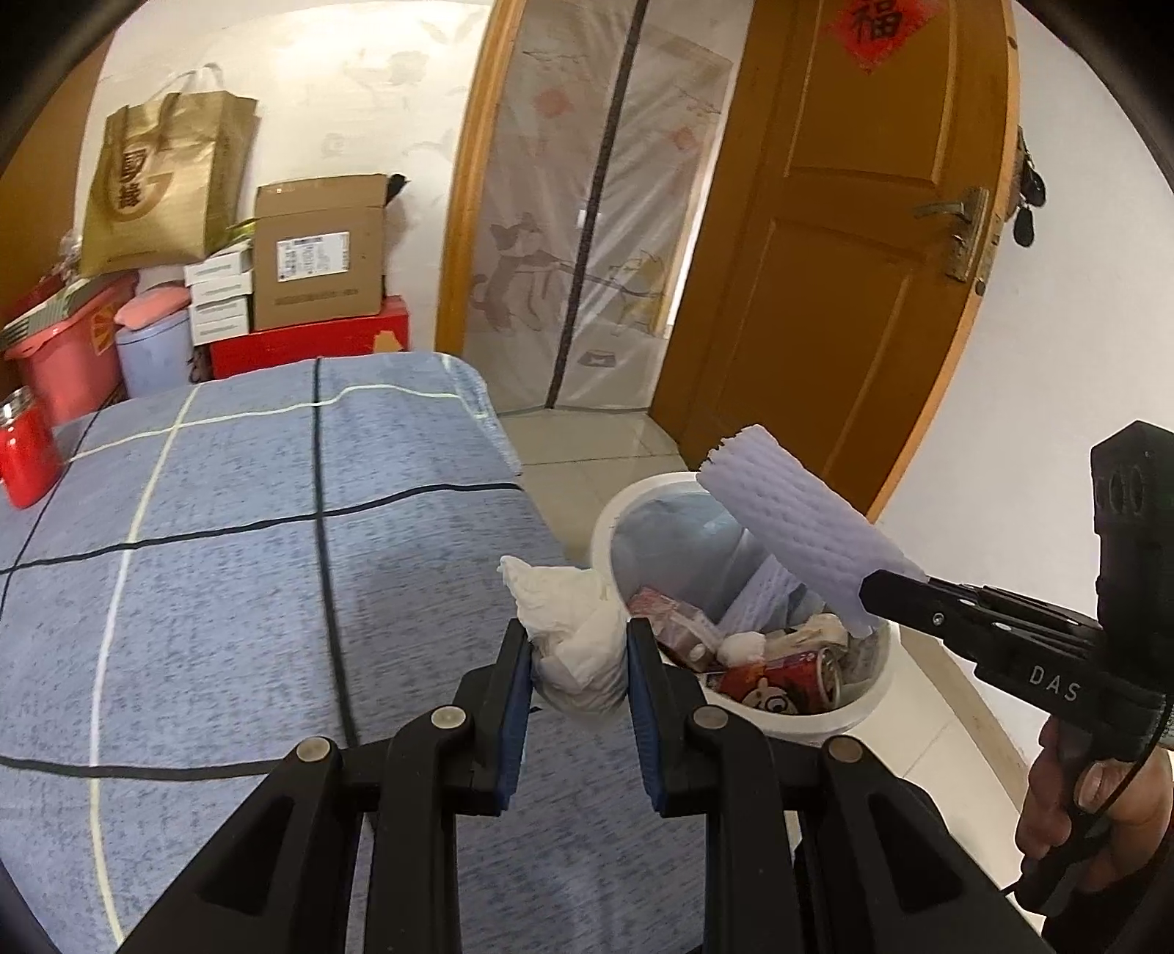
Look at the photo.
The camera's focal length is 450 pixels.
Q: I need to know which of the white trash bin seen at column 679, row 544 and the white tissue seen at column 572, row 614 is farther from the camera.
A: The white trash bin
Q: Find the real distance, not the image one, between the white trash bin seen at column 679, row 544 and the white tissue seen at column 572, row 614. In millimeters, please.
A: 296 millimetres
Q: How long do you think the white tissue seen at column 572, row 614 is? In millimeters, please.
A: 39 millimetres
